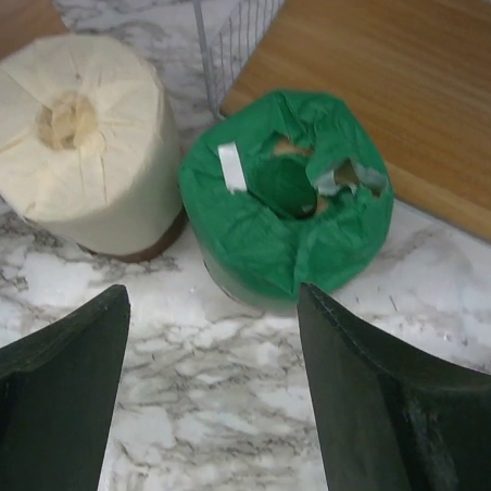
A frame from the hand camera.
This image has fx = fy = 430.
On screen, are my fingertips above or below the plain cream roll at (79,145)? below
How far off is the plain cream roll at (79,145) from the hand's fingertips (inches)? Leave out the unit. 5.3
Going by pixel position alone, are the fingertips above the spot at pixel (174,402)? yes
